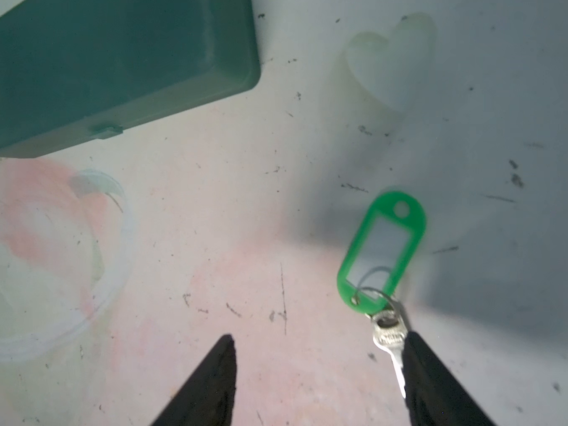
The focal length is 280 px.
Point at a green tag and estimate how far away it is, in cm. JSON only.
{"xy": [390, 232], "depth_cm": 11.5}
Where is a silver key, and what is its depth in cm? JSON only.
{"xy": [390, 330], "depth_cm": 11.6}
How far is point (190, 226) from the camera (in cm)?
15.4
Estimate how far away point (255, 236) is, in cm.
13.9
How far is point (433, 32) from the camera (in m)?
0.107
